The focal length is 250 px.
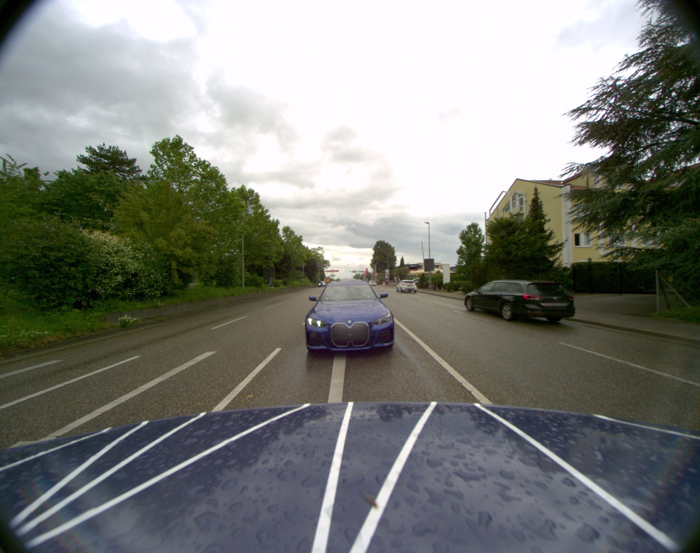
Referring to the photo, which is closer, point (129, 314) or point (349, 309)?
point (349, 309)

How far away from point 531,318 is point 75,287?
581 inches

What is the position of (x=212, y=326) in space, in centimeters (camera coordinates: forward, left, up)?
(978, 552, -190)

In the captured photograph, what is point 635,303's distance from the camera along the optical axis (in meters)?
11.6

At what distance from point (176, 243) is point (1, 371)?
30.6 ft

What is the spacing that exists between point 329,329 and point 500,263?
645 inches

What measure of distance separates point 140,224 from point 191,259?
2977mm

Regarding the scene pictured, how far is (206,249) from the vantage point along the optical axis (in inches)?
544

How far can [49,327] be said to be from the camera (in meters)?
7.39

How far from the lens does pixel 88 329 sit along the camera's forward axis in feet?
26.2

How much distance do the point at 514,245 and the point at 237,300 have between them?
20.5 meters

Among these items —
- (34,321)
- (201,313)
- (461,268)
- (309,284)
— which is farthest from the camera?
(309,284)

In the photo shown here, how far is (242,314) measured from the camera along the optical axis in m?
12.9

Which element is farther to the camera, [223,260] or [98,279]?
[223,260]

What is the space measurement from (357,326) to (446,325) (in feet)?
16.7

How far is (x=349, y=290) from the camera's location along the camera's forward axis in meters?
6.59

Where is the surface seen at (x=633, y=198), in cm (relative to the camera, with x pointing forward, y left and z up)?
(942, -1081, 311)

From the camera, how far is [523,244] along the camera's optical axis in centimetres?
1691

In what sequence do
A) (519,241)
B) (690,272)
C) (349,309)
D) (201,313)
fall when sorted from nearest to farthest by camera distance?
(349,309), (690,272), (201,313), (519,241)

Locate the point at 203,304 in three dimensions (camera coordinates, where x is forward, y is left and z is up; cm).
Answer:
(1469, 885, -152)

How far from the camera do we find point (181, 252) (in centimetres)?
1259

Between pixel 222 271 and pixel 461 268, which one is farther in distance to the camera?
pixel 461 268

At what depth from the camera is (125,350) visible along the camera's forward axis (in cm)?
661
